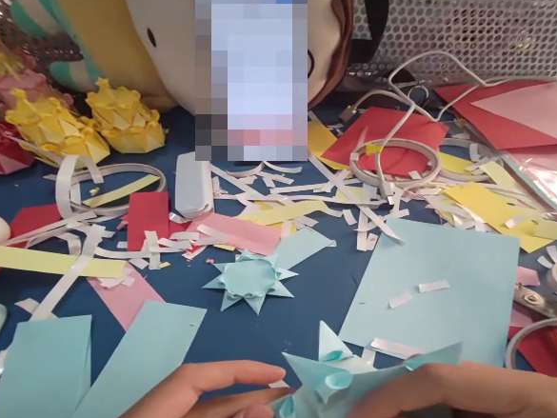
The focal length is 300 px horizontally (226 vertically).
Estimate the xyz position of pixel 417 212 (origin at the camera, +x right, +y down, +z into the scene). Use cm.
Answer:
(12.8, 0.5, 27.0)

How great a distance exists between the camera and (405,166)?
1.042 feet

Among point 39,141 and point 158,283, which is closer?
point 158,283

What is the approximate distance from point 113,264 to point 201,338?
104mm

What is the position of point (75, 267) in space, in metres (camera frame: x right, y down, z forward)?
(-0.146, 0.057, 0.225)

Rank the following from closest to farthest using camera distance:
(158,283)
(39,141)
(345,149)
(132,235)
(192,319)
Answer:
1. (192,319)
2. (158,283)
3. (132,235)
4. (39,141)
5. (345,149)

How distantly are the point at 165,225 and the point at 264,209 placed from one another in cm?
8.4

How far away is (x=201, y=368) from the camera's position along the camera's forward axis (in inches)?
4.14

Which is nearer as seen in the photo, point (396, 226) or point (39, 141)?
point (396, 226)

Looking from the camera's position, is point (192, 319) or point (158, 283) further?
point (158, 283)

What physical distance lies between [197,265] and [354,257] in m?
0.124

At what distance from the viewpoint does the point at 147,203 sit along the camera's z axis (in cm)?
27.8

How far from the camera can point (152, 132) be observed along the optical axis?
340mm

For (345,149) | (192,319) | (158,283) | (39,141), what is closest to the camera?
(192,319)

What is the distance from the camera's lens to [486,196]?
0.923 ft

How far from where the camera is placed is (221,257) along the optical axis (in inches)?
9.27

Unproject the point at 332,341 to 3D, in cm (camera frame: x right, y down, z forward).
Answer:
(2.7, 8.7, 13.3)

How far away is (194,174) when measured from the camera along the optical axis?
29.1 centimetres

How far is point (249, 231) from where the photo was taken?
251 mm

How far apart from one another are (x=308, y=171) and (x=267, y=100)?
8.9 centimetres

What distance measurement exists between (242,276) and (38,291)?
0.136m

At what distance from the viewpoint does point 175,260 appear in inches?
9.28

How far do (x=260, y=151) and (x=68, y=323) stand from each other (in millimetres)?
233
